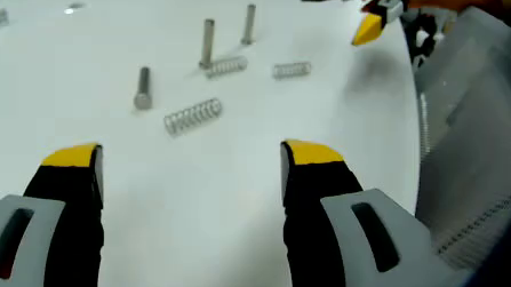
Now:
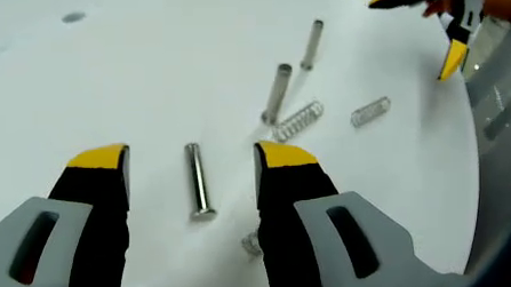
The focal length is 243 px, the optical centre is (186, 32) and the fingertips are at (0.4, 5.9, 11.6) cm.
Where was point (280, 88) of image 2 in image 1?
[209, 37]
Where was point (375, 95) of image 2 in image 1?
[298, 60]
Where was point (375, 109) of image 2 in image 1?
[297, 69]
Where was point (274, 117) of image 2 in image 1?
[209, 63]
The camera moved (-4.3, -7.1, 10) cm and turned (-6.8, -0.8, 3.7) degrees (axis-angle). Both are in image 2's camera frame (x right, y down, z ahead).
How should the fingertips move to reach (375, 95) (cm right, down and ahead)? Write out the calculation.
Same point in image 1: (298, 60)
Lens distortion: too large to triangulate
Depth ≈ 19.9 cm
Right of the camera ≈ 20.6 cm
Down from the camera ≈ 6.9 cm
Offset = (right, down, depth) - fingertips = (20.6, 6.9, 19.9) - (0.4, 5.9, 11.6) = (20.2, 1.0, 8.3) cm
Between the fingers? no
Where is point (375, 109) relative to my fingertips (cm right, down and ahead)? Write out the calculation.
Same point in image 1: (297, 69)
Lens distortion: too large to triangulate
Depth ≈ 17.7 cm
Right of the camera ≈ 18.6 cm
Down from the camera ≈ 7.6 cm
Offset = (right, down, depth) - fingertips = (18.6, 7.6, 17.7) - (0.4, 5.9, 11.6) = (18.2, 1.7, 6.1) cm
Between the fingers? no
